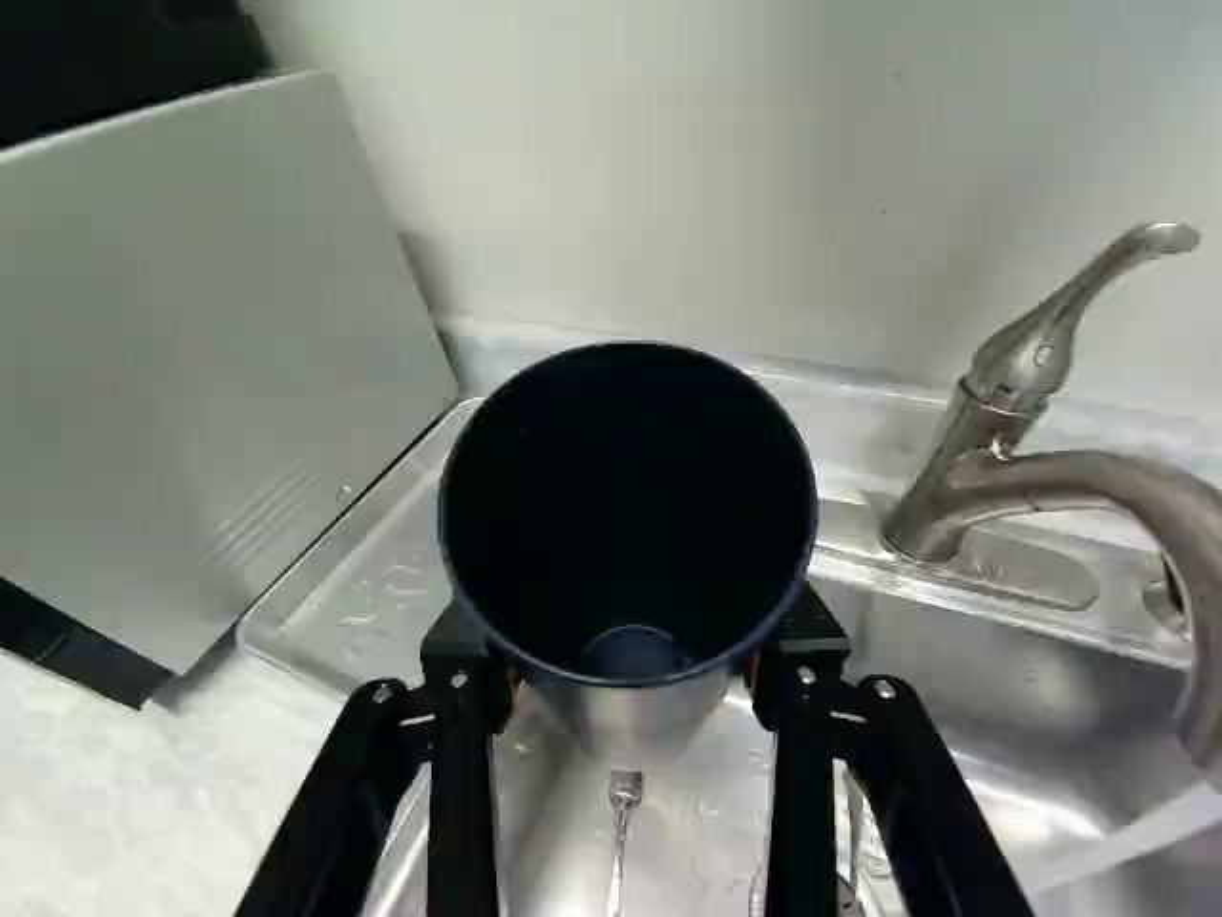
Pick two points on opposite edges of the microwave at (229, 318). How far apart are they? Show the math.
Actual span ≈ 39.9 cm
Opposite edges: (229, 88), (229, 644)
Span in the image = 644 − 88 = 556 px
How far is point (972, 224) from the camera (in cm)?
31.0
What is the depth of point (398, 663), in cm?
34.7
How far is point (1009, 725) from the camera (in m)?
0.406
